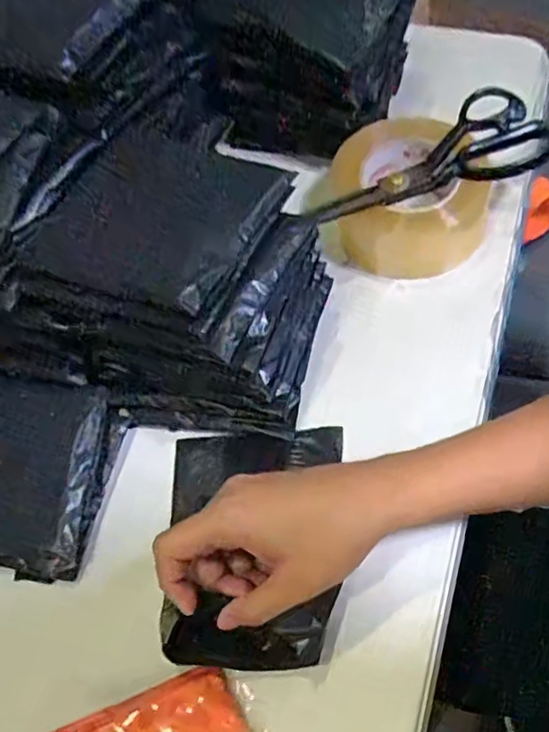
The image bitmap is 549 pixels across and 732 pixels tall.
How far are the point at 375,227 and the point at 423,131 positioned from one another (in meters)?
0.096

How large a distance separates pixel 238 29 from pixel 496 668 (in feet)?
2.028

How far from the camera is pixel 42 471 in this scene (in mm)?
480

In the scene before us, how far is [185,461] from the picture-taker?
48.1 cm

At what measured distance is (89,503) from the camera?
453 mm

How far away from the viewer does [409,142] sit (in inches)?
21.23

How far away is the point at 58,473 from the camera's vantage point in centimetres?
47.6

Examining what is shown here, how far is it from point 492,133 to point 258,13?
0.197 meters

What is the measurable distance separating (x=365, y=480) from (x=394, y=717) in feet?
0.543

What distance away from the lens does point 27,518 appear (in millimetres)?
468

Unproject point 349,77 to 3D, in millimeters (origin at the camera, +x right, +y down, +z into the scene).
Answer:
(73, -219, 554)

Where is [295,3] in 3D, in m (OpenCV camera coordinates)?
(0.029, -0.250, 0.527)

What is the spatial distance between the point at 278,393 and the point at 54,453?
0.585 ft

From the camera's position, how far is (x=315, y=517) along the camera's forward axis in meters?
0.327

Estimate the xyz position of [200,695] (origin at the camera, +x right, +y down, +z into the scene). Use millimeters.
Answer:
(-48, 216, 355)

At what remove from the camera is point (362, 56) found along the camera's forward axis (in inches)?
21.60

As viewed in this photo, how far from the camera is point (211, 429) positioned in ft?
1.576

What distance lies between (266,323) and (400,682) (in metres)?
0.258
